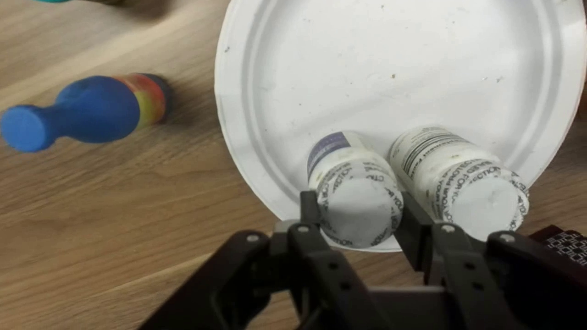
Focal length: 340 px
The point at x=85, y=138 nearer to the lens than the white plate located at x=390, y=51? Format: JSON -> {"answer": true}
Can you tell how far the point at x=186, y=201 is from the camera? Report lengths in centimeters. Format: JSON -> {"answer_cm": 24.8}
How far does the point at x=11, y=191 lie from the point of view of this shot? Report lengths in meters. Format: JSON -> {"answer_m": 0.248}
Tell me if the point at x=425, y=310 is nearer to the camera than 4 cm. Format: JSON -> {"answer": false}
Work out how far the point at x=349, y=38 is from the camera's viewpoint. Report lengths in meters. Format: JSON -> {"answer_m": 0.210}
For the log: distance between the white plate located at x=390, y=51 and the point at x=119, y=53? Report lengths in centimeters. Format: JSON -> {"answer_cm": 17.3}
